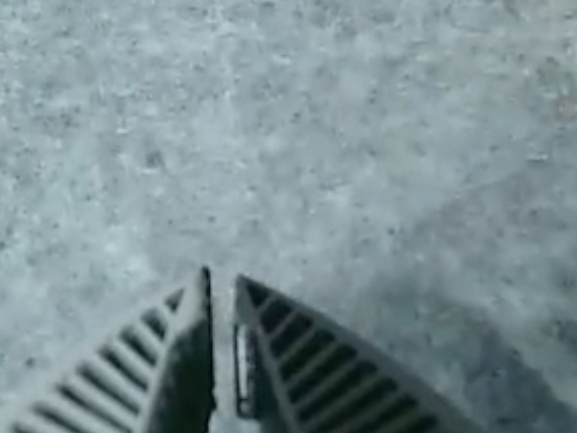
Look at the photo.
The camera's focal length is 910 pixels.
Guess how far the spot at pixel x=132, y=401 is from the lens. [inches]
4 in from the camera.

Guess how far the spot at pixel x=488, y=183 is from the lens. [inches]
8 in from the camera.

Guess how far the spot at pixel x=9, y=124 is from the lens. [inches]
8 in from the camera.

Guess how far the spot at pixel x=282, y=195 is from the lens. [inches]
8 in from the camera.

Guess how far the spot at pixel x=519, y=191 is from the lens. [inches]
8 in from the camera.

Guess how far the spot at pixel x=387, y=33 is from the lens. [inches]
9 in from the camera.

